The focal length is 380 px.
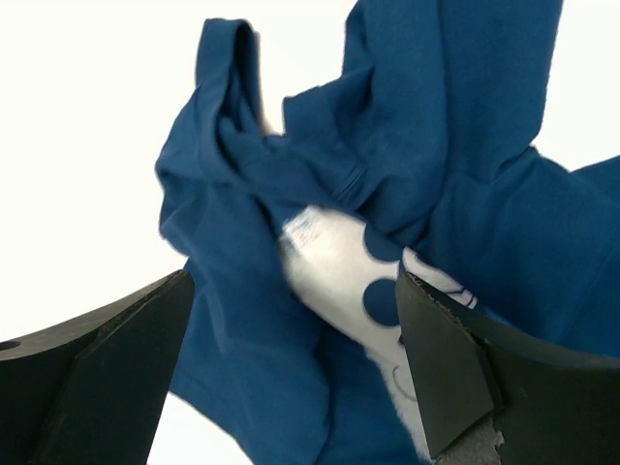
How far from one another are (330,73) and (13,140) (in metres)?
0.312

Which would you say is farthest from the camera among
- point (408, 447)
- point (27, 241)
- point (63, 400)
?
point (27, 241)

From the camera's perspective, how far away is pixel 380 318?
192mm

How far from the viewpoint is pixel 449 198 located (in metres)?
0.196

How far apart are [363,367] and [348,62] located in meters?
0.181

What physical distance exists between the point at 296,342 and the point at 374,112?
136 mm

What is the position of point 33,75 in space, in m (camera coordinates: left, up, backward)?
(0.238, 0.140, -0.322)

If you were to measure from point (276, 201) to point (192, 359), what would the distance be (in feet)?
0.544

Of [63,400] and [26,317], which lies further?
[26,317]

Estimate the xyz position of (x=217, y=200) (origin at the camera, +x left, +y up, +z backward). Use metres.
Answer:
(0.051, 0.021, -0.207)

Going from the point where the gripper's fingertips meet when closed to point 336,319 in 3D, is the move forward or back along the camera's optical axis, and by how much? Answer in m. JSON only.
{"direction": "forward", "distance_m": 0.051}

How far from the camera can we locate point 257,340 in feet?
0.723

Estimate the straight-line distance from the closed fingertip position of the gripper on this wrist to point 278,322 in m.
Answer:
0.071

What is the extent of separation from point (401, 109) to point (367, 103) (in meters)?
0.024

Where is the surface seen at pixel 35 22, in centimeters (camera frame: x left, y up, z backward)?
(22.8, 17.9, -31.1)

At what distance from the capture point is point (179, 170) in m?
0.226

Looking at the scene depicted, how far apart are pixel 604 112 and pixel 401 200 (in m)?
0.100

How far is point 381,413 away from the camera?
0.238 metres

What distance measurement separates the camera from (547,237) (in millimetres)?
179

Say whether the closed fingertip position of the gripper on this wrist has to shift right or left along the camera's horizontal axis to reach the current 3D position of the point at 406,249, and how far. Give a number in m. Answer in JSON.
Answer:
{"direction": "right", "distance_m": 0.055}

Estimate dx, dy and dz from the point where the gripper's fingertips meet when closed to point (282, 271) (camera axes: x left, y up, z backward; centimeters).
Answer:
(0.9, -0.1, -5.6)

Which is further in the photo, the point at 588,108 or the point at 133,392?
the point at 588,108

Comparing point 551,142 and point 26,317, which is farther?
point 26,317

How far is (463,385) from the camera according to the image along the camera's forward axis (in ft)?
0.287

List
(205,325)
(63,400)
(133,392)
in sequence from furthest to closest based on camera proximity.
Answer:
(205,325) → (133,392) → (63,400)

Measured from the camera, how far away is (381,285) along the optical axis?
190 millimetres

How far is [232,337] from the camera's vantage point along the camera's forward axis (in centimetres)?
22.2
